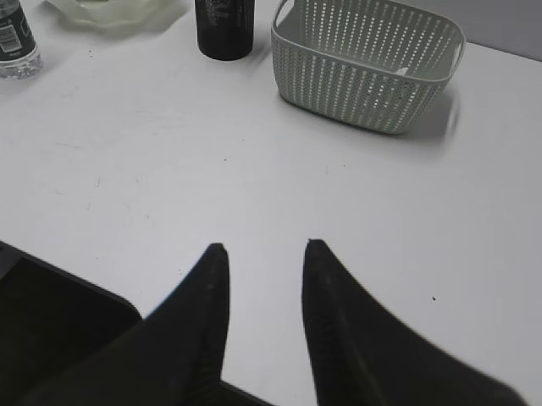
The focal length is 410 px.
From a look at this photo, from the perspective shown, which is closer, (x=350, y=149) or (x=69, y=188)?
(x=69, y=188)

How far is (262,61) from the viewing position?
560mm

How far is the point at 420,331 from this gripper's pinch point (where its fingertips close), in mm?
266

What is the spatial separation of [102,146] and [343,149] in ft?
0.856

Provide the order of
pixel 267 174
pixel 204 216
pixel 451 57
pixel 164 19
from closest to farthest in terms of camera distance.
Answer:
pixel 204 216
pixel 267 174
pixel 451 57
pixel 164 19

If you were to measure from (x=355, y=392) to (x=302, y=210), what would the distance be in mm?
345

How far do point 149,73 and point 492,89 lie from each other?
0.446 meters

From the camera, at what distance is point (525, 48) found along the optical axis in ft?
1.979

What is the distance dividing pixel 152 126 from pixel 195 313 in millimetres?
417

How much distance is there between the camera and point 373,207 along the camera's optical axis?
41.6cm

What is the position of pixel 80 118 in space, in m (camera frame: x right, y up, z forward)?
(-0.215, 0.077, 0.468)

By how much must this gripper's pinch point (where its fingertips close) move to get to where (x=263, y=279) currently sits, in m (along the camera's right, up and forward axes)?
(-0.007, -0.055, 0.239)

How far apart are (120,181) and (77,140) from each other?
77mm

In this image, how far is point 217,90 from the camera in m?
0.515

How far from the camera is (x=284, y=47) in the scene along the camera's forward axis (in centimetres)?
44.3

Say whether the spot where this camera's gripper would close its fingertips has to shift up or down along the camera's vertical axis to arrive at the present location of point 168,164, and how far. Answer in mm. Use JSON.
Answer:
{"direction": "up", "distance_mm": 49}

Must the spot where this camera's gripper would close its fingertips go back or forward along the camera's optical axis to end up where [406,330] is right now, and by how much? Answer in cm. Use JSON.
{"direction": "back", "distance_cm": 4.4}

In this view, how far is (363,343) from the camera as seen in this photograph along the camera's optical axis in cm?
7.1

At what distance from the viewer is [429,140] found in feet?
1.586

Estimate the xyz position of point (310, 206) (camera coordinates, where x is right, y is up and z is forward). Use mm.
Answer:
(37, -19, 412)

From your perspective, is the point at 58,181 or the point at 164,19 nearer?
the point at 58,181

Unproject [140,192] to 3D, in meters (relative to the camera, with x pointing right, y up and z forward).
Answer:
(-0.131, -0.005, 0.410)

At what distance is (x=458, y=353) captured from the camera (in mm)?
331

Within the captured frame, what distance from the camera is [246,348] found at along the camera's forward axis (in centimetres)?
32.3

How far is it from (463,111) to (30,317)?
3.366 ft

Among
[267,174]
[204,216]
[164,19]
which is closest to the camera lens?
[204,216]

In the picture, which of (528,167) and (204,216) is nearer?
(204,216)
